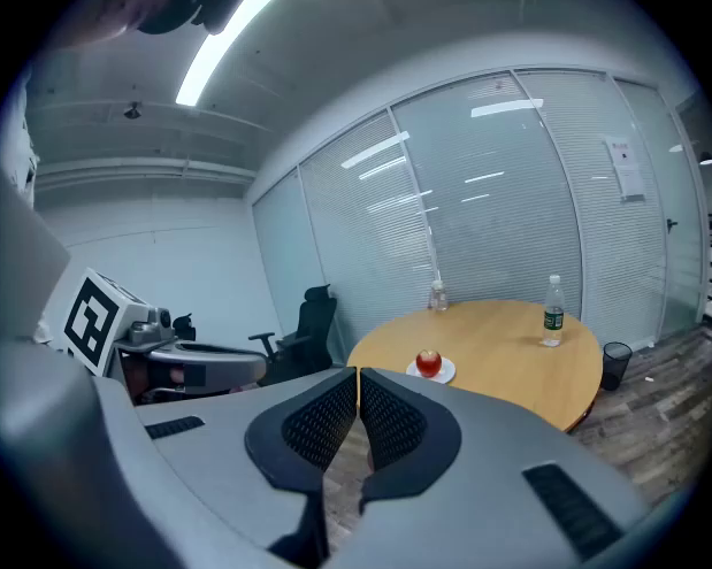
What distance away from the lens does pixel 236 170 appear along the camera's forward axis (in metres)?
1.74

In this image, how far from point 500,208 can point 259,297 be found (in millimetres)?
2672

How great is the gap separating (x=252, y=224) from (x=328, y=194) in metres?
1.42

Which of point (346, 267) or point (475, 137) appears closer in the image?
point (475, 137)

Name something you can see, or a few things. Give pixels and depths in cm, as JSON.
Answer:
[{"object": "plate", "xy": [443, 374], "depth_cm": 44.6}]

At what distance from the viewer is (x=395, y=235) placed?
127.9 cm

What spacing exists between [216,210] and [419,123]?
8.326 feet

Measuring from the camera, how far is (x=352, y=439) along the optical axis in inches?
39.67

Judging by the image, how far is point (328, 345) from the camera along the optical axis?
1896mm

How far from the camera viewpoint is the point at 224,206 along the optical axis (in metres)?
1.96

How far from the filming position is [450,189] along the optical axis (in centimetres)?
100.7

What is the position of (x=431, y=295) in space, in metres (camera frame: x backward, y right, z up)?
(-1.012, 0.465, -0.072)

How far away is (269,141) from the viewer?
5.780ft

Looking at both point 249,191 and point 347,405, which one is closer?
point 347,405

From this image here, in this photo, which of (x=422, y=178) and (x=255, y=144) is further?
(x=255, y=144)

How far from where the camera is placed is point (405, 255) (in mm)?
1274

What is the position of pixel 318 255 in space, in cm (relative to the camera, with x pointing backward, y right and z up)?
(-169.3, -37.8, 28.6)

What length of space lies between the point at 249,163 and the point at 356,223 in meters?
2.15
